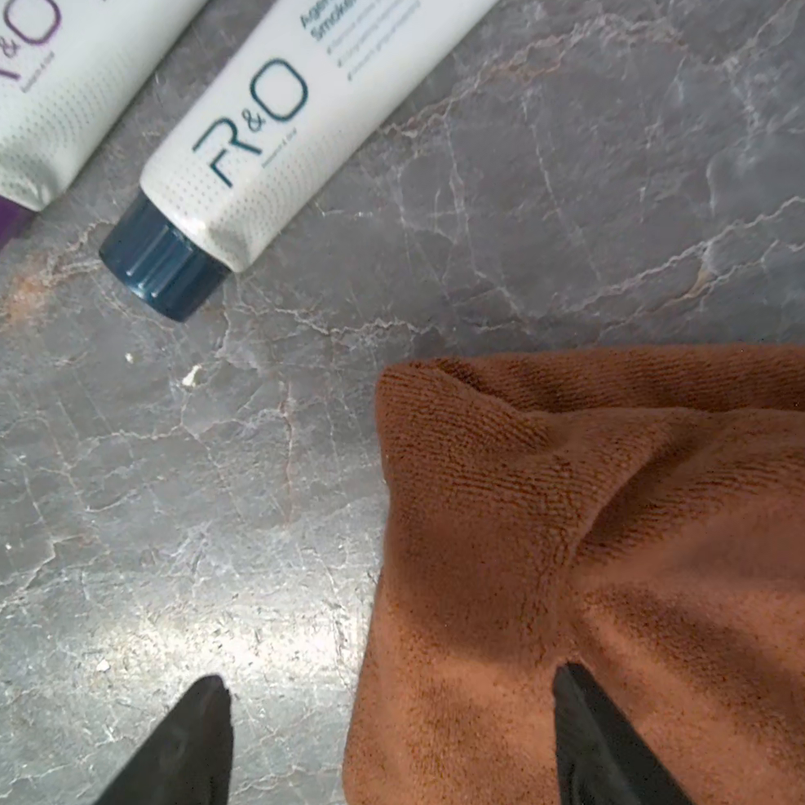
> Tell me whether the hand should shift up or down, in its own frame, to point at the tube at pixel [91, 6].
up
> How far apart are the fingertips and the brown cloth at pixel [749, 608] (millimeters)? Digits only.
89
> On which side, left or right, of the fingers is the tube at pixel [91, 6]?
left
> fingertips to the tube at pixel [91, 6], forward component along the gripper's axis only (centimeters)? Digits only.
9.7
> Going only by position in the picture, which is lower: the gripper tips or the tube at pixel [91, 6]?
the gripper tips
